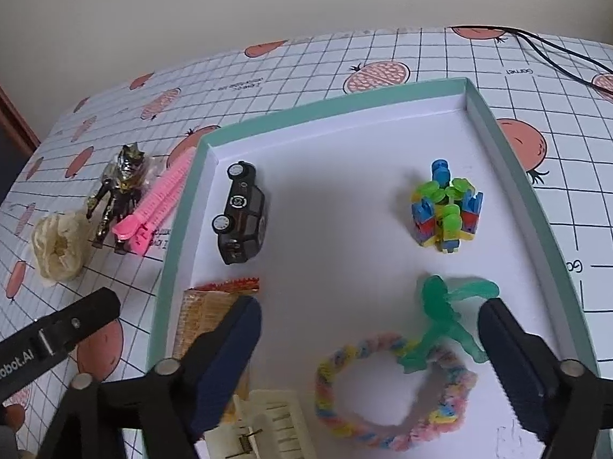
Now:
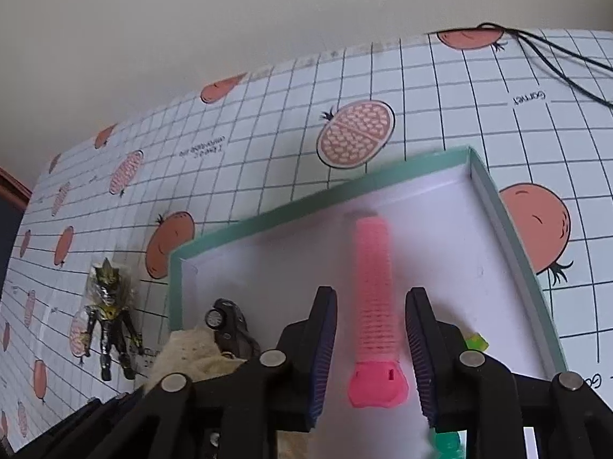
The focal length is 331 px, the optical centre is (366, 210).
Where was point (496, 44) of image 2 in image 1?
[498, 38]
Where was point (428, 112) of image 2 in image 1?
[437, 71]
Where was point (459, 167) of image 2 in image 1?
[456, 96]
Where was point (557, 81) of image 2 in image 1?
[544, 65]
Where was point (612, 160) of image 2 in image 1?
[585, 116]
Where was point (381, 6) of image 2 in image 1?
[410, 4]
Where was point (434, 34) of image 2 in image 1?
[450, 28]
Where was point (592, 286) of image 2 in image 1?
[566, 191]
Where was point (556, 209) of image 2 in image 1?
[535, 137]
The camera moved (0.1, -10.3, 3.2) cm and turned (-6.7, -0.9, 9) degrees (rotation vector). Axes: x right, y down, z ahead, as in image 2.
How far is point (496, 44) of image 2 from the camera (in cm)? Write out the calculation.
Match in image 1: (498, 38)
Lens distortion: too large to triangulate
Depth by eye ~ 26.8 cm
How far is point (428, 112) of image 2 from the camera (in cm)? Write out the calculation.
Match in image 1: (437, 71)
Lens distortion: too large to triangulate
Depth by eye ~ 25.1 cm
